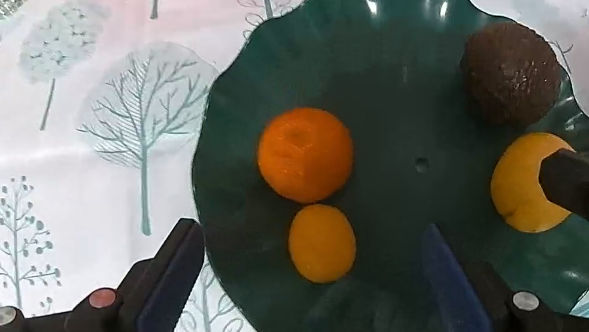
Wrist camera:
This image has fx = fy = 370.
Question: Which appears later when sweeping across the photo from right to left, the dark avocado or the small yellow-orange fruit near <321, 243>?
a. the small yellow-orange fruit
b. the dark avocado
Answer: a. the small yellow-orange fruit

Question: If the arm was aimed at the small yellow-orange fruit near <321, 243> but stopped at the dark avocado, on which side of its target did it miss, right or left?
a. left
b. right
Answer: b. right

Question: Is the dark green wavy plate near <390, 36> more or less of a hazard to an arm working on the left side of the view than to one on the right?
a. less
b. more
Answer: a. less

Question: Would pulling the dark green wavy plate near <390, 36> to the right bring it closer to the centre of the photo?
a. no
b. yes
Answer: a. no

